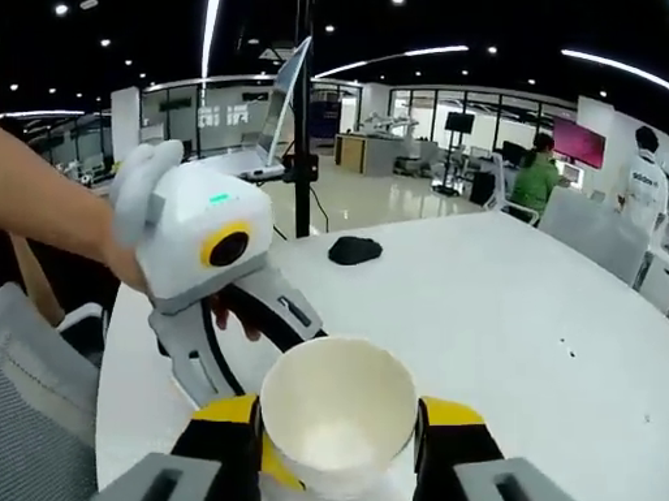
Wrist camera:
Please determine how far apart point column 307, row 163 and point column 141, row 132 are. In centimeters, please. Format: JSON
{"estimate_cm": 618.6}
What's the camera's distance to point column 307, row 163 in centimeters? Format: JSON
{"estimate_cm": 59.2}
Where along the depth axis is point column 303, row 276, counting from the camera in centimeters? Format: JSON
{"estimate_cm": 44.3}
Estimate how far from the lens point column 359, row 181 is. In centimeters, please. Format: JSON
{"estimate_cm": 438.6}
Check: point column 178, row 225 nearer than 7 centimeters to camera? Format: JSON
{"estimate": false}
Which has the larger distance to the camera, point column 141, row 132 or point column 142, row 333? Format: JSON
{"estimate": "point column 141, row 132"}
